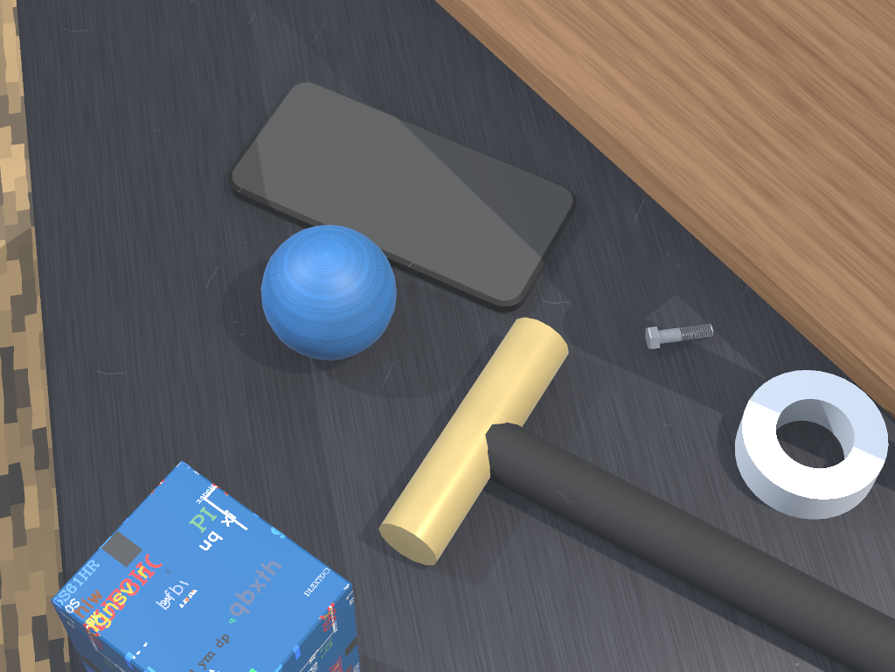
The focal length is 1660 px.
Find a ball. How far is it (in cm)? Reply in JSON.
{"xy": [329, 292], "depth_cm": 66.9}
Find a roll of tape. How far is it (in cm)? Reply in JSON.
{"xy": [824, 409], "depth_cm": 69.0}
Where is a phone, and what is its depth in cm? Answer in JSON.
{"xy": [405, 194], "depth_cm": 74.9}
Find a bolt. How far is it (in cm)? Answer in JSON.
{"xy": [676, 334], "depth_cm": 71.4}
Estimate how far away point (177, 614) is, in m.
0.521
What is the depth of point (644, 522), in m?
0.649
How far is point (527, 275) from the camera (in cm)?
72.8
